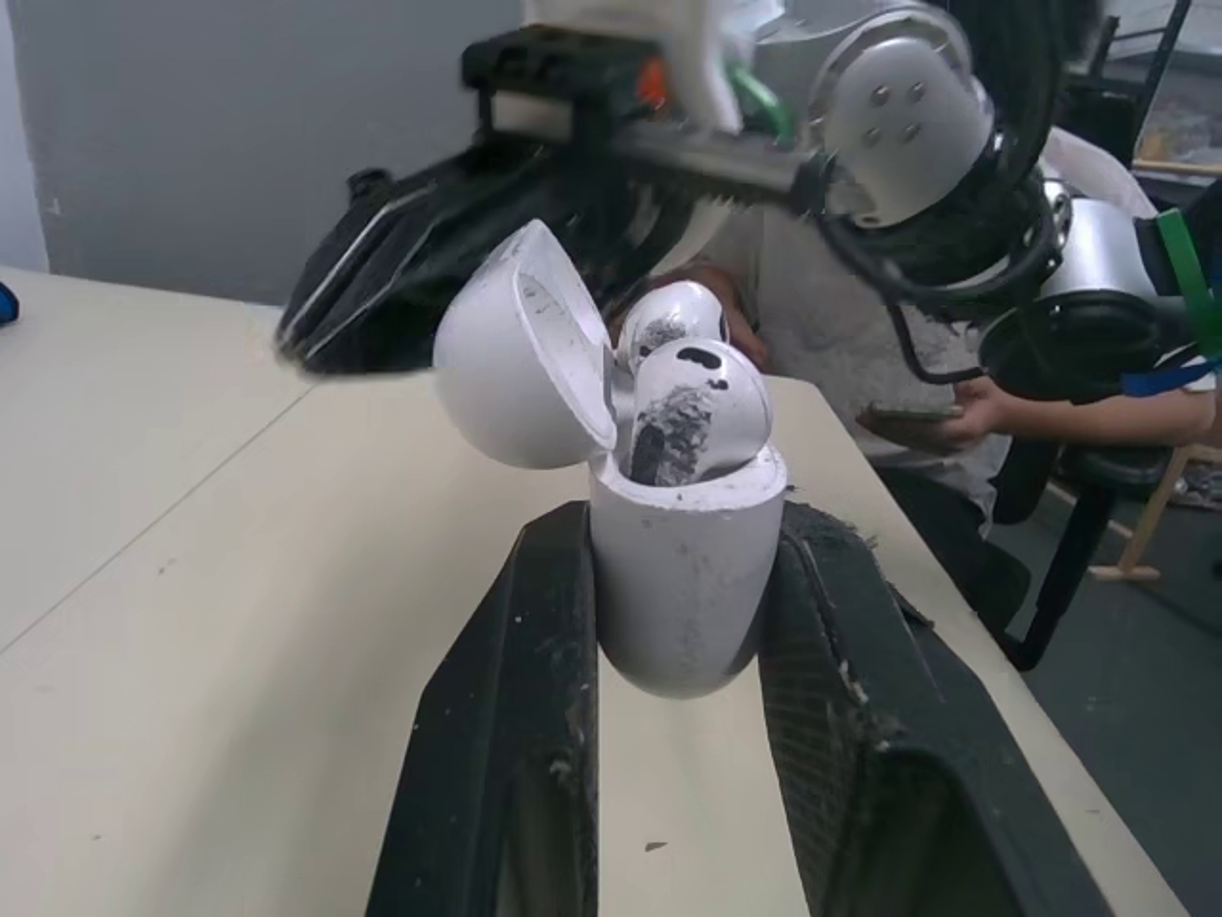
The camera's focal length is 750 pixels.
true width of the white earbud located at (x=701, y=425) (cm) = 1.3
